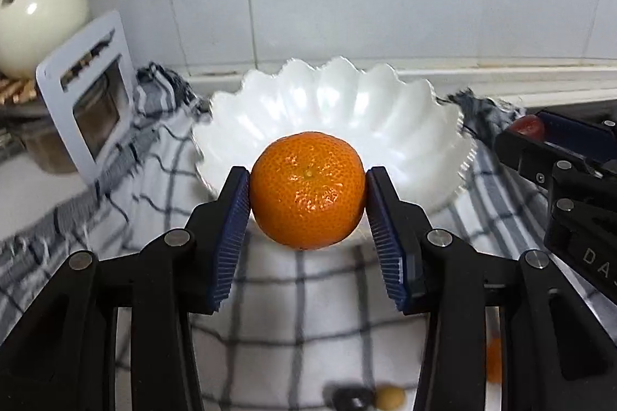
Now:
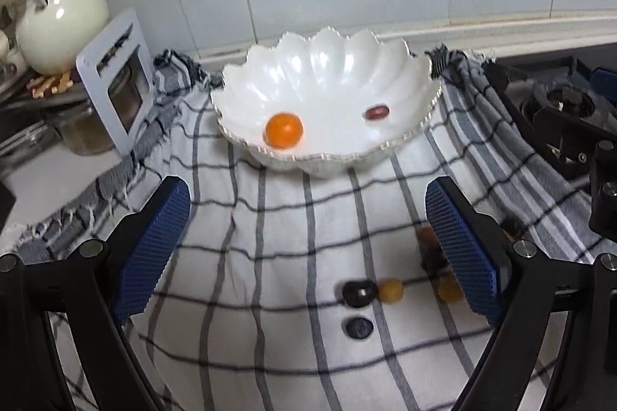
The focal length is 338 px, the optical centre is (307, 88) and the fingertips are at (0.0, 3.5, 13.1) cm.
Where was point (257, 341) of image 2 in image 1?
out of view
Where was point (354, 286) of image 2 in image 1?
[347, 395]
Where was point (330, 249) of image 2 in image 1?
[322, 341]
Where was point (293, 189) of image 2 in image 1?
[283, 258]
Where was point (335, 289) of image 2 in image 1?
[322, 390]
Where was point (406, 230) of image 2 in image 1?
[415, 323]
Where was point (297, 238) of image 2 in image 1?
[282, 322]
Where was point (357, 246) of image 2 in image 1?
[355, 339]
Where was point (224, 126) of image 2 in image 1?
[201, 170]
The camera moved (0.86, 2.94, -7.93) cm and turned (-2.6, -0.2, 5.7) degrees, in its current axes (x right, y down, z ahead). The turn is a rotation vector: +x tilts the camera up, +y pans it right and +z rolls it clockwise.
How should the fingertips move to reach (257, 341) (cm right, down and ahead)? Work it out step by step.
Same point in image 1: out of view, so can't triangulate
Depth by eye ≈ 22.1 cm
Right of the camera ≈ -4.1 cm
Down from the camera ≈ 21.0 cm
From the fingertips = (right, down, depth) − fingertips = (-4.1, 21.0, 22.1) − (0.0, 3.5, 13.1) = (-4.1, 17.5, 9.0) cm
Would the fingertips close on that exact spot? no
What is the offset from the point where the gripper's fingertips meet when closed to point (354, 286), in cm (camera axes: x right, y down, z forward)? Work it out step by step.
Same point in image 1: (347, 395)
Lens distortion: too large to triangulate
Depth by eye ≈ 24.0 cm
Right of the camera ≈ 3.8 cm
Down from the camera ≈ 16.2 cm
From the fingertips = (right, down, depth) − fingertips = (3.8, 16.2, 24.0) − (0.0, 3.5, 13.1) = (3.8, 12.7, 10.9) cm
Would the fingertips close on that exact spot? no
